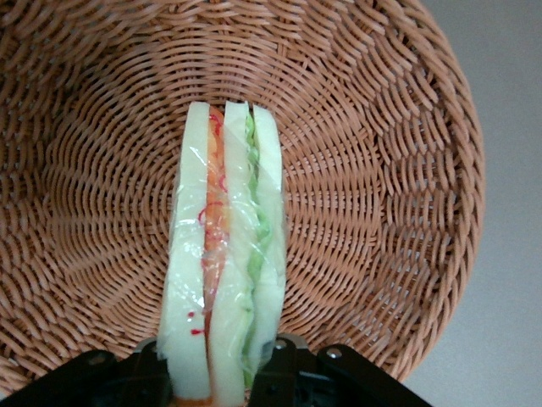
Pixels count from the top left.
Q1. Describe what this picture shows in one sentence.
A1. A black gripper is at a sandwich wrapped in clear plastic, above a round brown woven basket on a grey surface.

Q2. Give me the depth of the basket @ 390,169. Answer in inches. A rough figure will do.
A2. 8 inches

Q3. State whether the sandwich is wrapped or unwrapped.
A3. Wrapped in clear plastic

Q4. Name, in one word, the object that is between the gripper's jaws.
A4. Sandwich

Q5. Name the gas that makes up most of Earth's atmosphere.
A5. Nitrogen

